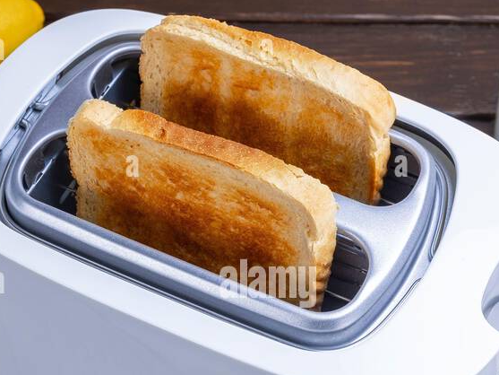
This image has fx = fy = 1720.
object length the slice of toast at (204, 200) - 10.8 cm
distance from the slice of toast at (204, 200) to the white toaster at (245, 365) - 7.1 cm
